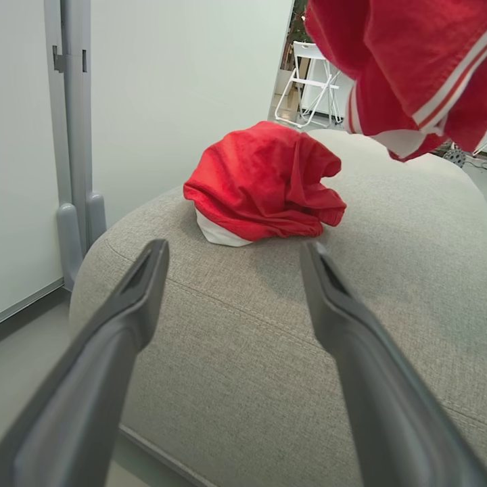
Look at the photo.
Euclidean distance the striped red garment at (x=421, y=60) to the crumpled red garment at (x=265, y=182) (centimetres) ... 15.4
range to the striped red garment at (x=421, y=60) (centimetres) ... 20.6
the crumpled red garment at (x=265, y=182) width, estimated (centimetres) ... 16.3
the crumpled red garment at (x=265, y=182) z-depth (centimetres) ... 31.9
